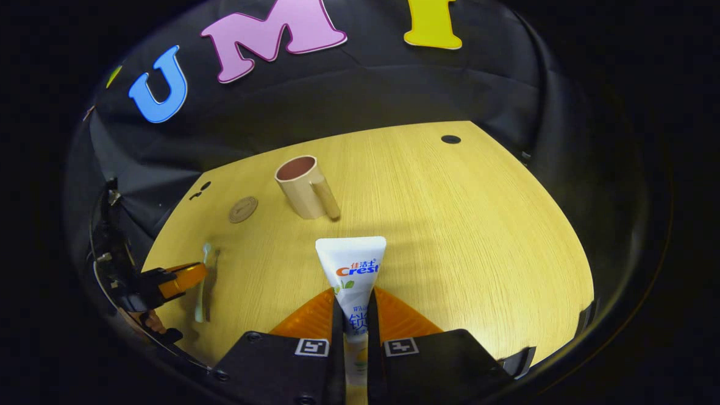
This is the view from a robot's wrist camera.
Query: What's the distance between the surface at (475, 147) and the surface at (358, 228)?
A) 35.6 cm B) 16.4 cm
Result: A
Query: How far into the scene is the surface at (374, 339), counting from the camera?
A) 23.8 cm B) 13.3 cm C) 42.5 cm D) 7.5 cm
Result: D
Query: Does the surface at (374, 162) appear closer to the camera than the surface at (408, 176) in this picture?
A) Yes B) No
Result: B
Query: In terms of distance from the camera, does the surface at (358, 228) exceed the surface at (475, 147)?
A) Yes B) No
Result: B
